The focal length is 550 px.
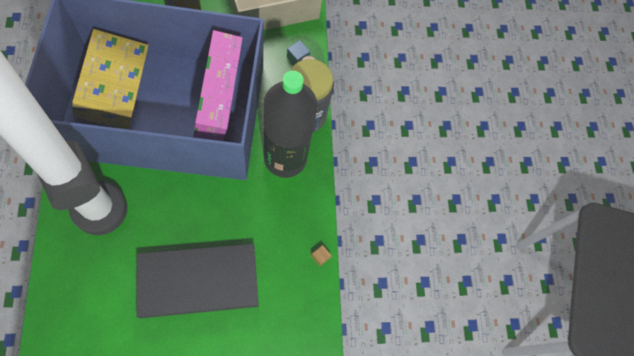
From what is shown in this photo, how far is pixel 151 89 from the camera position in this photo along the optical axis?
112.6 cm

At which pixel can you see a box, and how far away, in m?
(196,280), 0.976 m

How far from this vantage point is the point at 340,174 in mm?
2006

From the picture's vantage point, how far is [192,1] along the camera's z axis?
1.126m

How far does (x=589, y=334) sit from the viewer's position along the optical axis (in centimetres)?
142.3

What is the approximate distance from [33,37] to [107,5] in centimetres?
129.4

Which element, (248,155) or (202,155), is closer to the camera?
(202,155)

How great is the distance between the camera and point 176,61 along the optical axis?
115.3 cm

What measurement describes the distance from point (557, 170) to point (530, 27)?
0.650m

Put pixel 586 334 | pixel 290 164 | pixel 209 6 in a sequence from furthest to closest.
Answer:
pixel 586 334 → pixel 209 6 → pixel 290 164

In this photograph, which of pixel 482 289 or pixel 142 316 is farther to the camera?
pixel 482 289

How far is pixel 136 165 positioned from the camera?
1062 mm

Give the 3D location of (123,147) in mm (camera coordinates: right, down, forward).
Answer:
(-347, -54, 980)

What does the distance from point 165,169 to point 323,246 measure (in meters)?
0.345

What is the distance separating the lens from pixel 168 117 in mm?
1108

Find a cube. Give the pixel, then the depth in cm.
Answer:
(297, 52), 115.0 cm

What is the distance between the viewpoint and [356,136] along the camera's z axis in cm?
206.4

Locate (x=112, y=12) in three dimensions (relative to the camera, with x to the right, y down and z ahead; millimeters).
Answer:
(-385, -313, 1029)

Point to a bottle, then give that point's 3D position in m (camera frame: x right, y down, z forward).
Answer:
(288,125), at (-0.046, -0.084, 0.867)

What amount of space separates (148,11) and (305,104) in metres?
0.389
